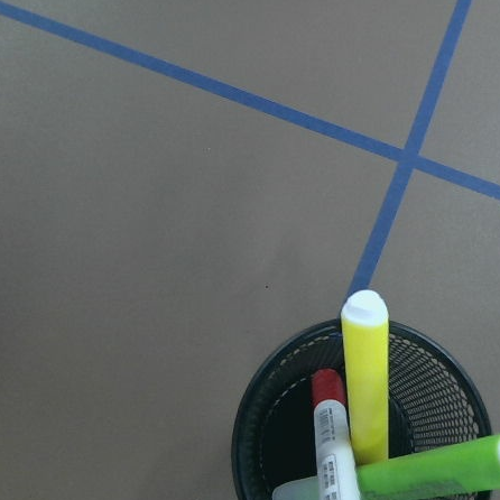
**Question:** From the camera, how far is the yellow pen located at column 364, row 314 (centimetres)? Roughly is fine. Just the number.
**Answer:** 17

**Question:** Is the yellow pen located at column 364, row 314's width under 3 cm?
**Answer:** Yes.

